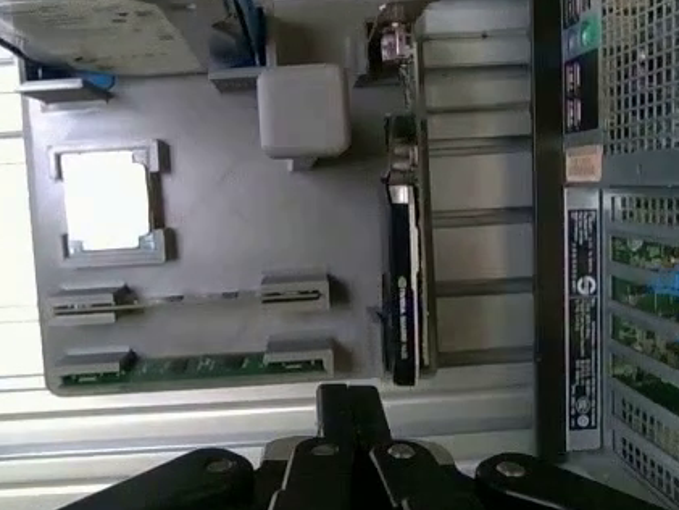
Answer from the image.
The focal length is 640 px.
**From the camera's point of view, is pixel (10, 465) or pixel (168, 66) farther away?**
Pixel (10, 465)

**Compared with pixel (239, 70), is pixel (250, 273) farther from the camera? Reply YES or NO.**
YES

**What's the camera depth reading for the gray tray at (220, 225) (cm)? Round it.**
34 centimeters

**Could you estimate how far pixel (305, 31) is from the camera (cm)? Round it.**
33 centimeters

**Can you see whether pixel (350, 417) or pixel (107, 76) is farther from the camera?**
Pixel (107, 76)

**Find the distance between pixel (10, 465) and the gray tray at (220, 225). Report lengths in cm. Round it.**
19 centimeters

